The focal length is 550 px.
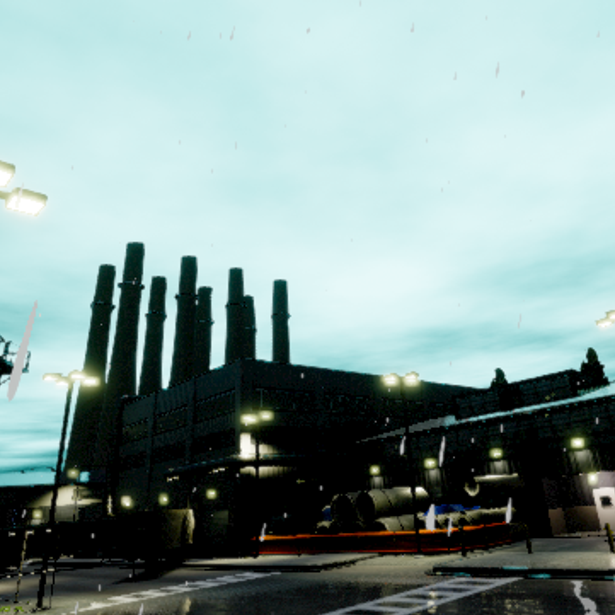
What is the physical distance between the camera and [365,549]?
34.9m

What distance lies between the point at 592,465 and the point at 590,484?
8.50 ft

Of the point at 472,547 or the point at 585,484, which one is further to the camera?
the point at 585,484

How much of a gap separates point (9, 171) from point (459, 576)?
874 inches

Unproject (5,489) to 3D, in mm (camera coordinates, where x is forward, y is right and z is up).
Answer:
(78272, -37653, -23020)

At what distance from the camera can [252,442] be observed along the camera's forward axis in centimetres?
4720

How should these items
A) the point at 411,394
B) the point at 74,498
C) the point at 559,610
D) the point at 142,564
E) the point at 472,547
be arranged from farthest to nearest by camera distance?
the point at 74,498
the point at 411,394
the point at 142,564
the point at 472,547
the point at 559,610

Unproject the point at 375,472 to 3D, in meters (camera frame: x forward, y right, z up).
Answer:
(47.11, 6.16, -13.86)

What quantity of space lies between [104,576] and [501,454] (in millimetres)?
28627

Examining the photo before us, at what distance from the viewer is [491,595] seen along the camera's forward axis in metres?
18.6

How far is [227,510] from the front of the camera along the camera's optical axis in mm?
46940

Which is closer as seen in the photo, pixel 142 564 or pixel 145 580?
pixel 145 580

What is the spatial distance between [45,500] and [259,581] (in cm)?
6161

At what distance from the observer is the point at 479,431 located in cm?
3991

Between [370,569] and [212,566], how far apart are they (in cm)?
1370

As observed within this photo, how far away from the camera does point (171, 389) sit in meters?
58.0

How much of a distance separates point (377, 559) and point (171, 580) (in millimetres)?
12044

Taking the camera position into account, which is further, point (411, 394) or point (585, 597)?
point (411, 394)

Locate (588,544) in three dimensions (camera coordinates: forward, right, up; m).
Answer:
(28.73, 15.17, -12.65)

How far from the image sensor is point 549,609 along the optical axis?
1565cm

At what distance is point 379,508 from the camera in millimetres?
37142

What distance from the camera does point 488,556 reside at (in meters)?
27.0

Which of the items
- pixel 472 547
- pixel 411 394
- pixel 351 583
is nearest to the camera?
pixel 351 583
